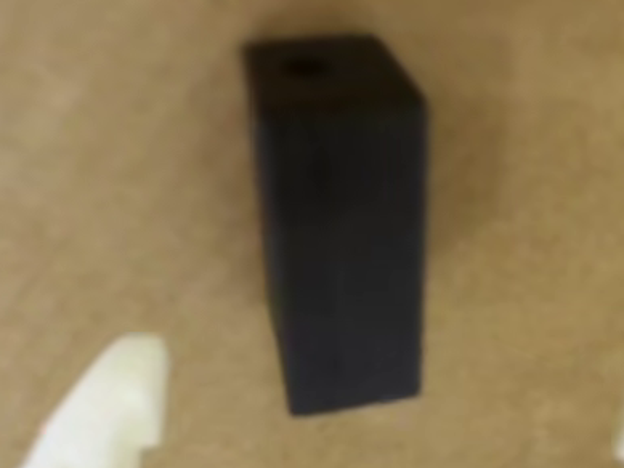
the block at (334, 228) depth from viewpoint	5.7 inches
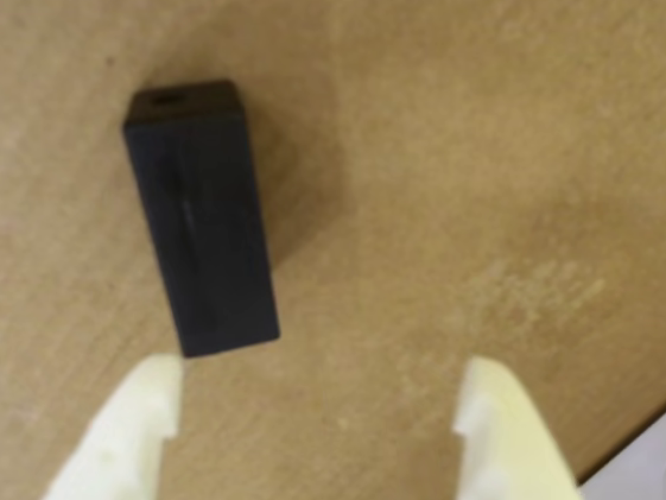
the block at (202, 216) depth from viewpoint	5.8 inches
